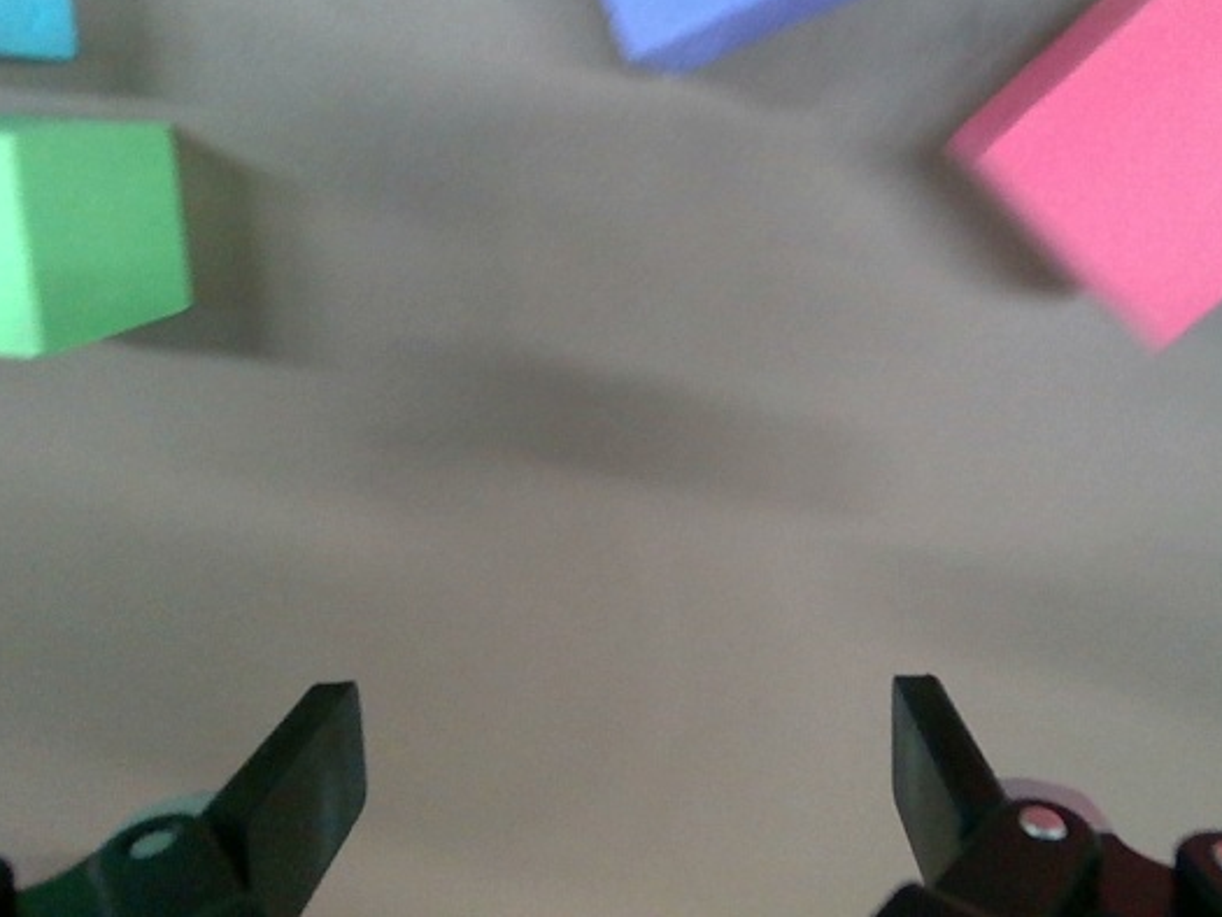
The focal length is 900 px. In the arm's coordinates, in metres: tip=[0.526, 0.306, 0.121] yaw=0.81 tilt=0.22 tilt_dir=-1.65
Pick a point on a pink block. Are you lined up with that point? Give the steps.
Pink block: pixel (1183, 136)
Going straight down, the gripper lands at: (719, 454)
Offset right in the image ≈ 0.103 m
Offset up in the image ≈ 0.096 m
Image right, in the arm's axes = (cos(yaw), sin(yaw)) = (cos(0.81), sin(0.81)) = (0.689, 0.724)
Image up, in the arm's axes = (-sin(yaw), cos(yaw)) = (-0.724, 0.689)
Move = offset right × image right + offset up × image up = 0.103 × (0.689, 0.724) + 0.096 × (-0.724, 0.689) = (0.001, 0.141) m
Goal = tip + move = (0.526, 0.306) + (0.001, 0.141) = (0.527, 0.447) m
Length of the move = √(0.001² + 0.141²) = 0.141 m
Lined up (within 0.02 m)? 0.141 ≥ 0.02, so no
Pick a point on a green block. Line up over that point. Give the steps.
Green block: pixel (61, 212)
Going straight down, the gripper lands at: (719, 454)
Offset right in the image ≈ -0.175 m
Offset up in the image ≈ 0.079 m
Image right, in the arm's axes = (cos(yaw), sin(yaw)) = (cos(0.81), sin(0.81)) = (0.689, 0.724)
Image up, in the arm's axes = (-sin(yaw), cos(yaw)) = (-0.724, 0.689)
Move = offset right × image right + offset up × image up = -0.175 × (0.689, 0.724) + 0.079 × (-0.724, 0.689) = (-0.178, -0.072) m
Goal = tip + move = (0.526, 0.306) + (-0.178, -0.072) = (0.348, 0.234) m
Length of the move = √((-0.178)² + (-0.072)²) = 0.192 m
Already lined up (within 0.02 m)? 0.192 ≥ 0.02, so no
